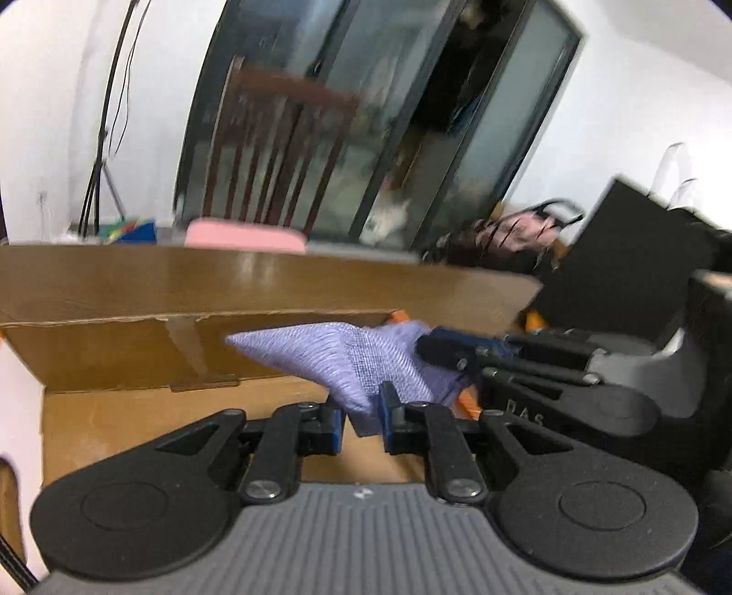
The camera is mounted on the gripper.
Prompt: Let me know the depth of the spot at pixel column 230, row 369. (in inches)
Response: 9.7

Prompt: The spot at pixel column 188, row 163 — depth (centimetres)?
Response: 146.5

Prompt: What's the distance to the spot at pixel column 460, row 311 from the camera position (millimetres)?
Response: 491

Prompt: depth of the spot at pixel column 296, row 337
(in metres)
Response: 0.150

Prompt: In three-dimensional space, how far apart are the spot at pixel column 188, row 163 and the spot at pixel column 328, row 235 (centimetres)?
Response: 99.3

